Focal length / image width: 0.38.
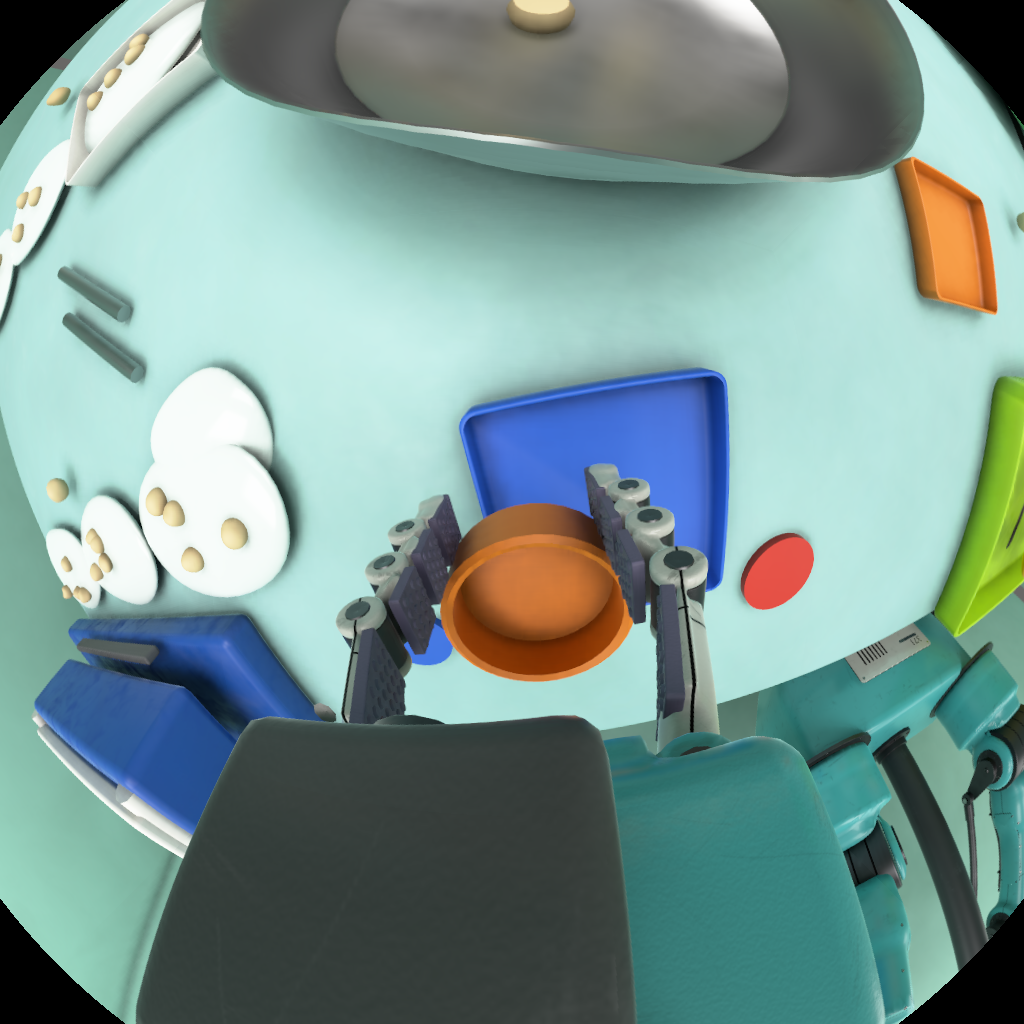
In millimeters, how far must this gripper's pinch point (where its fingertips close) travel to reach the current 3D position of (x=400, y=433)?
131

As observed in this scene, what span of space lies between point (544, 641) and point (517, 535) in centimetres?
7.8

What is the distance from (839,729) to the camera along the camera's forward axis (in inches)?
12.57

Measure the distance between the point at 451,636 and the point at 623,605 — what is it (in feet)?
0.24

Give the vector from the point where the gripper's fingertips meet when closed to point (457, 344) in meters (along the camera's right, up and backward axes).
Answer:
(-0.036, 0.104, -0.065)

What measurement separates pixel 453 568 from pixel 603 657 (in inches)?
3.03

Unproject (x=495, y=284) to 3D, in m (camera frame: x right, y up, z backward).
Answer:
(-0.010, 0.132, -0.198)

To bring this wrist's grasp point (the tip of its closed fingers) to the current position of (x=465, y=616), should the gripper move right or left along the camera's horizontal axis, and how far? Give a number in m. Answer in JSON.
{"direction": "left", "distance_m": 0.024}

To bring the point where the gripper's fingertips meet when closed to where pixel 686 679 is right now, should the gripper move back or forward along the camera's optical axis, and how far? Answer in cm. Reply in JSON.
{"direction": "back", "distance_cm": 9.0}

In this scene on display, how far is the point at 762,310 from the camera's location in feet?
0.63

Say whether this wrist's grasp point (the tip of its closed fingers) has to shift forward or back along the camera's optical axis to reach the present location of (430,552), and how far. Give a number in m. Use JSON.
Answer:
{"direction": "back", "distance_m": 0.020}

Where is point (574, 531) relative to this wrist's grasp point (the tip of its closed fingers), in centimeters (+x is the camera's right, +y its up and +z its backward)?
(2.0, -0.3, 1.0)

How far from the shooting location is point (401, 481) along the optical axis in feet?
0.84

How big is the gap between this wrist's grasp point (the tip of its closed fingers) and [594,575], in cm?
4.6

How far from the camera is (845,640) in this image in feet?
1.08

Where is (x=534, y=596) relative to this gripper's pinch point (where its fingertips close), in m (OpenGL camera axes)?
(0.007, -0.034, -0.025)

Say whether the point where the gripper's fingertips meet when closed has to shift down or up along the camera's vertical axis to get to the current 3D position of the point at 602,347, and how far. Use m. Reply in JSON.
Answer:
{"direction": "up", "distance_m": 0.103}

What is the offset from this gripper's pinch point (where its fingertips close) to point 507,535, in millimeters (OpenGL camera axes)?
(-5, -4, 12)

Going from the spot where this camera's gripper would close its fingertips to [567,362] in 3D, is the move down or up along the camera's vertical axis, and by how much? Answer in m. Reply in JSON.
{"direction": "up", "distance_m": 0.094}

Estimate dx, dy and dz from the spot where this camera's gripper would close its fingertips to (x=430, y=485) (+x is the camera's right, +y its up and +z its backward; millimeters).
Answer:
(-58, 22, -107)
